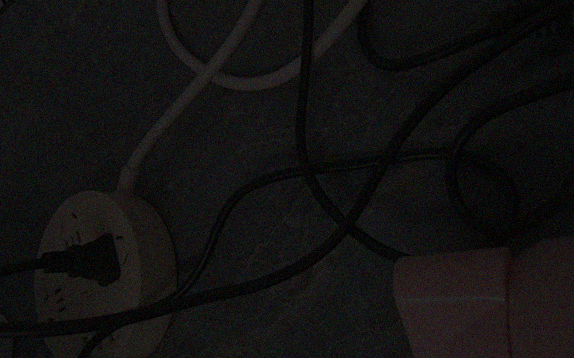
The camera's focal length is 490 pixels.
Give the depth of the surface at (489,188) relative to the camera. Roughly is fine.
21 cm.

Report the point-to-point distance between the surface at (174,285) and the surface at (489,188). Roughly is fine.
19 cm.

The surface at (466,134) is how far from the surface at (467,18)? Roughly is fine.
6 cm.

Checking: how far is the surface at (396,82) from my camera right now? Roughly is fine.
24 cm.

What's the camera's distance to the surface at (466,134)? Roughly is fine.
20 cm.

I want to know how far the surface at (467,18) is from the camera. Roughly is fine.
22 cm.

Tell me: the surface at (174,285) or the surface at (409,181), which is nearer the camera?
The surface at (409,181).

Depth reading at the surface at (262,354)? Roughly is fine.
26 cm.

